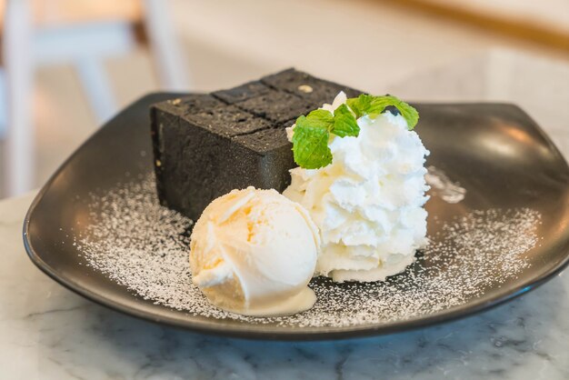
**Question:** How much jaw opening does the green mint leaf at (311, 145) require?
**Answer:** From the image, the width of the green mint leaf at (311, 145) is estimated at 1.6 cm.

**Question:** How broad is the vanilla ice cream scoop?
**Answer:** To fit around the vanilla ice cream scoop, the fingers should spread 5.1 cm.

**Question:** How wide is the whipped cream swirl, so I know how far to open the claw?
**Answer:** Side to side, the width of the whipped cream swirl is about 5.8 cm.

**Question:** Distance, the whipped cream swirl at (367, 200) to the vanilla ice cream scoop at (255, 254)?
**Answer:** The direct distance between the whipped cream swirl at (367, 200) and the vanilla ice cream scoop at (255, 254) works out to 6.3 cm.

